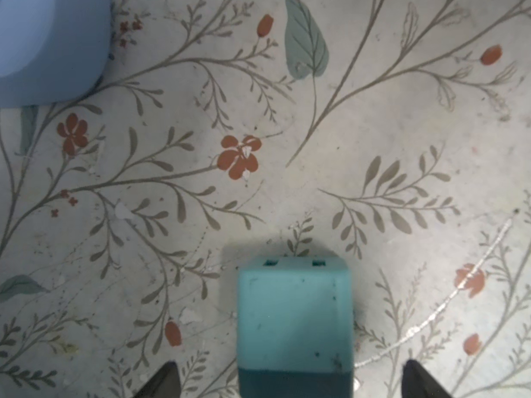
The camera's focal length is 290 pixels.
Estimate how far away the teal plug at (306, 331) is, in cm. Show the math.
Physical size ~ 4.0 cm
Opposite edges: (237, 331), (353, 331)
Size in the image = 353 - 237 = 116 px
Depth = focal length * physical size / size in the image = 290 * 4.0 / 116 = 10.0 cm
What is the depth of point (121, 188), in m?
0.128
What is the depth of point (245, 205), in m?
0.123
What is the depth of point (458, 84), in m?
0.111
